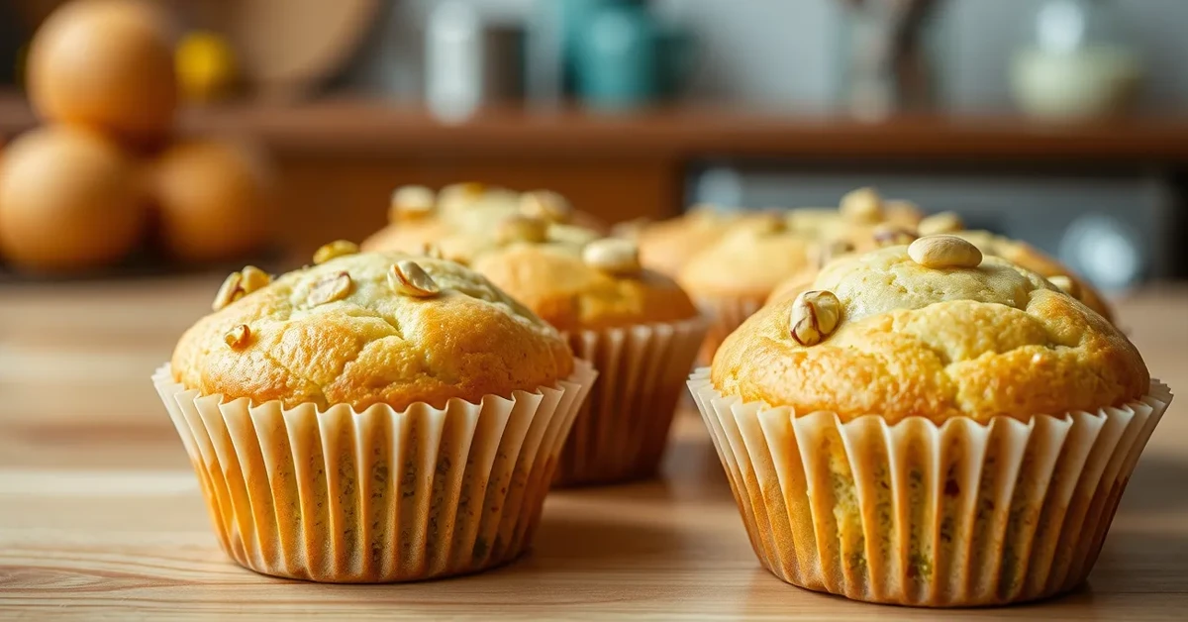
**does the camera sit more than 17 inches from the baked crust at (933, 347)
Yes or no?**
no

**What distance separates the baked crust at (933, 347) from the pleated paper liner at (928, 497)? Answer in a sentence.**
The direct distance between the baked crust at (933, 347) and the pleated paper liner at (928, 497) works out to 0.9 inches.

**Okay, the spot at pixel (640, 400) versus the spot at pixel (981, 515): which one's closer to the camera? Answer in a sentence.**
Of the two, the spot at pixel (640, 400) and the spot at pixel (981, 515), the one nearest the camera is the spot at pixel (981, 515).

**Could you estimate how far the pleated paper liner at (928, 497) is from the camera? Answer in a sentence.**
Seen from the camera, the pleated paper liner at (928, 497) lies at a depth of 12.7 inches.

